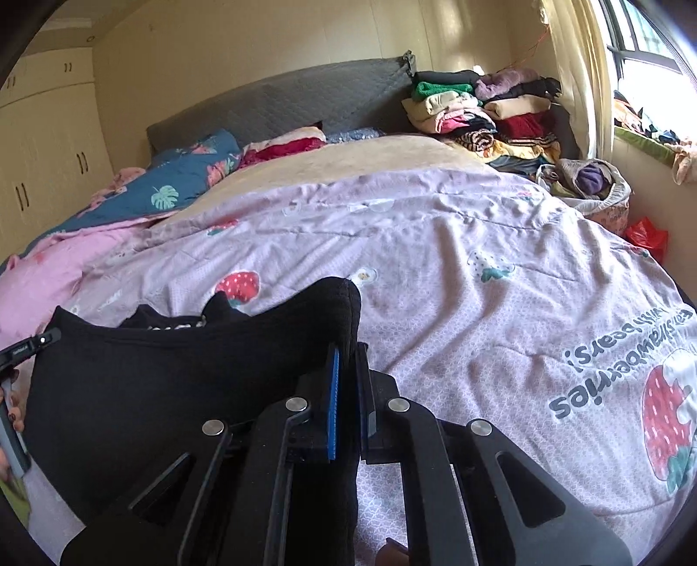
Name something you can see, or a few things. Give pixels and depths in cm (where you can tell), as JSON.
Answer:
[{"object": "garment", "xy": [174, 383]}, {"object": "grey headboard", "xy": [282, 104], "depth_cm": 152.2}]

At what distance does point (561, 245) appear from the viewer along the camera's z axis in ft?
0.835

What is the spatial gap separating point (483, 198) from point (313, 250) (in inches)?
12.06

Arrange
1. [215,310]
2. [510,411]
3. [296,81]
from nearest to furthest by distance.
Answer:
[510,411]
[215,310]
[296,81]

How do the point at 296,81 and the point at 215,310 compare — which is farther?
the point at 296,81

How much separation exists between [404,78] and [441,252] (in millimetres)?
1819

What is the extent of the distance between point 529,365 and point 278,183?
0.842 metres

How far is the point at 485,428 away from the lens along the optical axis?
0.060 meters

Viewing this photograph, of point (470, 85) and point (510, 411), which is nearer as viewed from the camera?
point (510, 411)

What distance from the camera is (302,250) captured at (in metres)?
0.352

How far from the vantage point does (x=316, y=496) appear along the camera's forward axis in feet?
0.287

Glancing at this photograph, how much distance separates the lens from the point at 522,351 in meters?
0.162

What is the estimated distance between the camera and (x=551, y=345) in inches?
6.19

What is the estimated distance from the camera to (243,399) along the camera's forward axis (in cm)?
13.6

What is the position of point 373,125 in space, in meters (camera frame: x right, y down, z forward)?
(0.187, -1.088, 1.580)

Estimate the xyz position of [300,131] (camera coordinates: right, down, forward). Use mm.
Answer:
(-299, -999, 1513)

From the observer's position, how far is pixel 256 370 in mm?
145

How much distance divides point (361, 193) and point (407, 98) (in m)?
1.546
